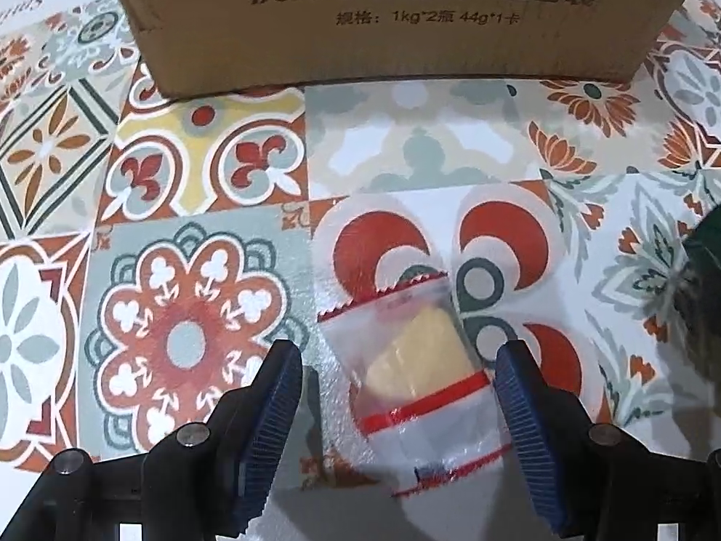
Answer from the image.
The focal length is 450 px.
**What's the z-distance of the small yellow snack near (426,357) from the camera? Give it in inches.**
5.1 inches

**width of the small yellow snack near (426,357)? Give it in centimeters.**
2.0 centimeters

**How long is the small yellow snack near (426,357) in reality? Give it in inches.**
1.3 inches

